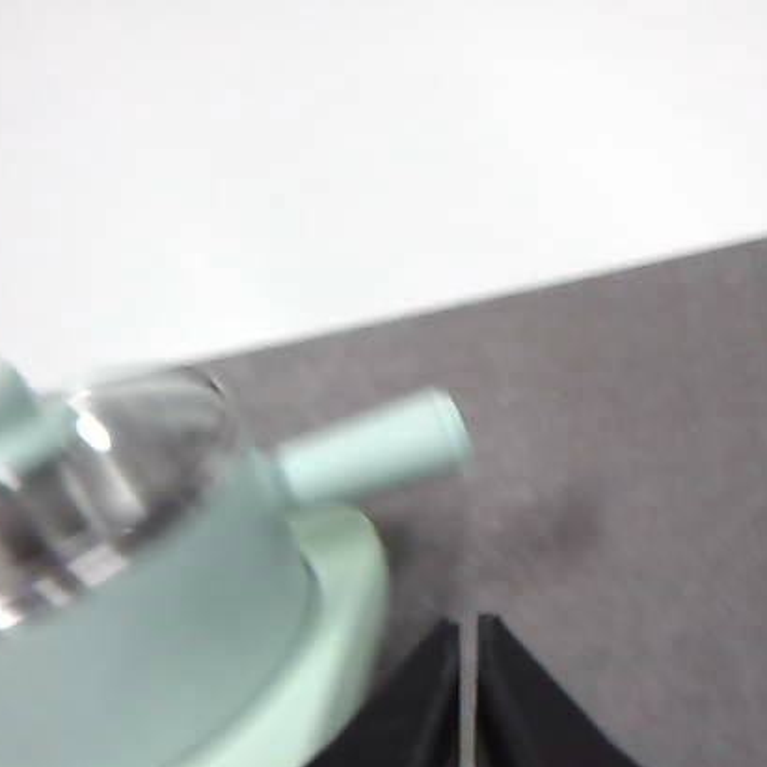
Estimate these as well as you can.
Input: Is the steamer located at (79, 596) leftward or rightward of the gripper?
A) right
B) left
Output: B
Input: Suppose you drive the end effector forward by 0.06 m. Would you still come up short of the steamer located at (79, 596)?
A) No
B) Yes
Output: B
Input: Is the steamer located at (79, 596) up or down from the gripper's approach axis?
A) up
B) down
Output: B
